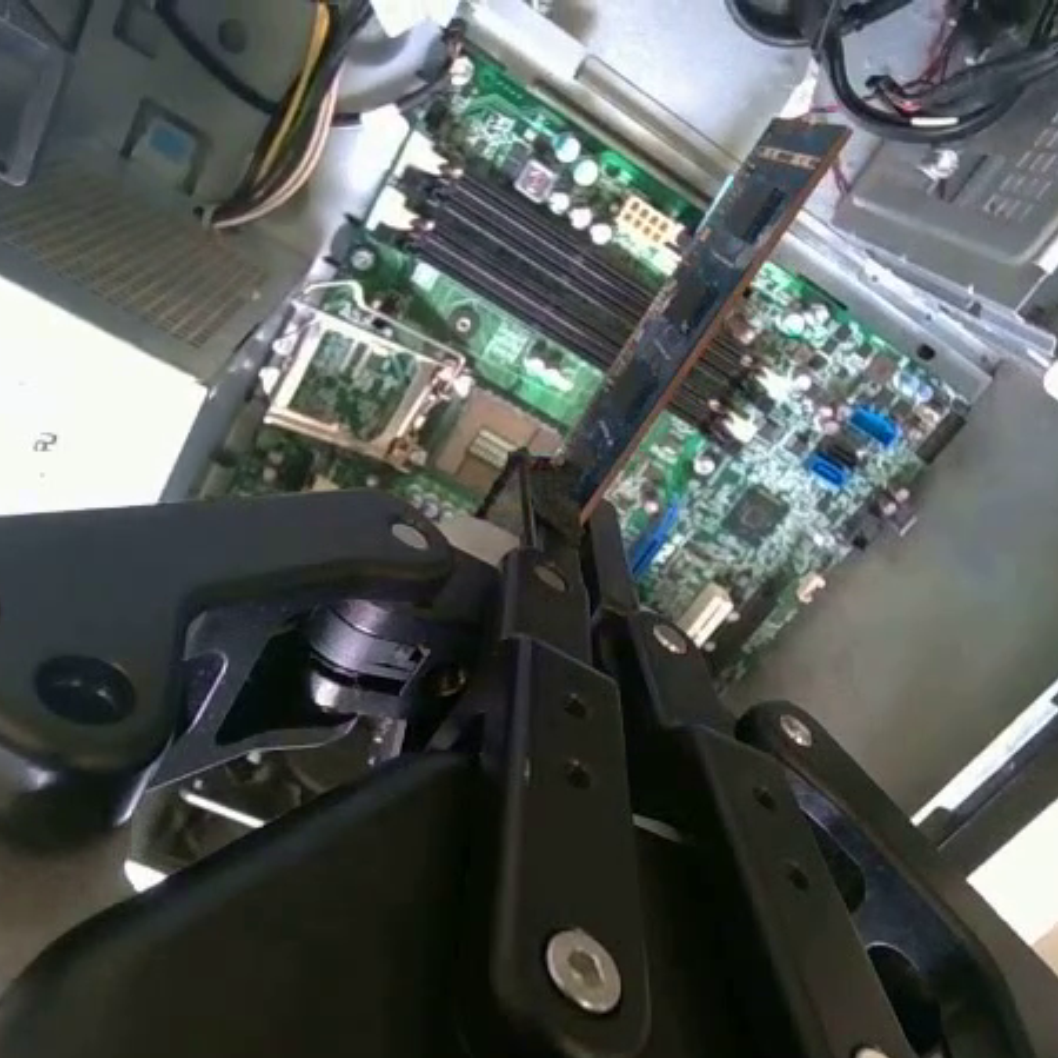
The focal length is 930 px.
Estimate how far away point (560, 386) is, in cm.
36.6
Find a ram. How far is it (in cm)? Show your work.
Location: (701, 304)
Edge pixels: (576, 472), (814, 122)
Apparent span = √((814 − 576)² + (472 − 122)²) = 423 px
Physical span ≈ 6.6 cm
Distance = focal length × physical span / apparent span = 930 × 6.6 / 423 = 14.5 cm
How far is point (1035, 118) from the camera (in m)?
0.25
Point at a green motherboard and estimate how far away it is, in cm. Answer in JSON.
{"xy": [812, 400], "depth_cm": 37.2}
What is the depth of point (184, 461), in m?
0.25
